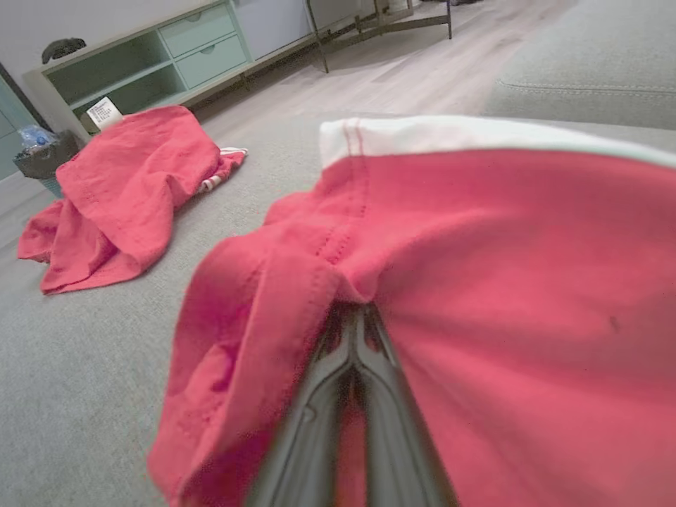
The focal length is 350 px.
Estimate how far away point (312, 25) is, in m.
2.047
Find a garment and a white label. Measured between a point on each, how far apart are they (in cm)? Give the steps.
Garment: pixel (153, 163), depth ≈ 32.2 cm
White label: pixel (105, 115), depth ≈ 34.6 cm
Offset in the image plane ≈ 8.7 cm
Depth offset = 34.6 − 32.2 = 2.4 cm
Straight-line distance = √(offset in the image plane² + depth offset²) = √(8.7² + 2.4²) = 9.0 cm
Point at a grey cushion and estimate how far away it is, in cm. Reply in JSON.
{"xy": [662, 64], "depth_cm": 34.5}
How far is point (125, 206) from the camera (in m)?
0.296
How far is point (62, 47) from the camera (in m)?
1.468
